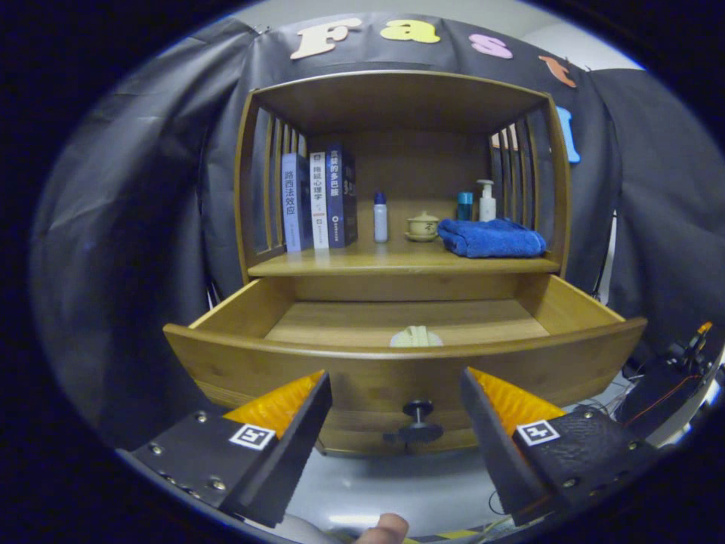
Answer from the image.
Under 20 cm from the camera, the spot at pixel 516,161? No
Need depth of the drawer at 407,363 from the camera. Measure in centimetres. Close to 16.2 cm.
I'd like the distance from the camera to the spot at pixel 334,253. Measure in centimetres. Close to 48.9 cm.
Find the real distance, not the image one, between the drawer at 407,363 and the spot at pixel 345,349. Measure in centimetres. About 4.7 cm apart.
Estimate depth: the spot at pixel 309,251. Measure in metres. That's 0.513 m.
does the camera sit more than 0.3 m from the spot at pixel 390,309 Yes
